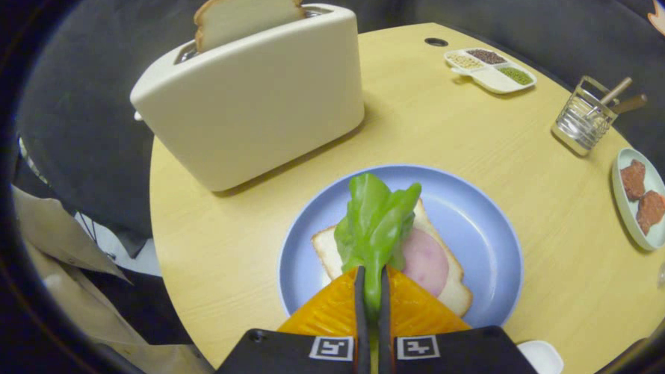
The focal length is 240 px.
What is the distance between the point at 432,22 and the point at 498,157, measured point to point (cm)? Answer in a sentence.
The actual distance between the point at 432,22 and the point at 498,157 is close to 64.3 cm.
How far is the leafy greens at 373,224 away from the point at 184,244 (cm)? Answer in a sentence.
distance from the leafy greens at 373,224 to the point at 184,244 is roughly 24.2 cm
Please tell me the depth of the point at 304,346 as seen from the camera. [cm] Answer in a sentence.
The z-distance from the camera to the point at 304,346 is 6.7 cm.
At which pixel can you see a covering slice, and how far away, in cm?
246,11, 13.1 cm
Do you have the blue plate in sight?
yes
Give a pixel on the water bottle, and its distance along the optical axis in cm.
I can't find the water bottle in this picture.
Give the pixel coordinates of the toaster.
258,101
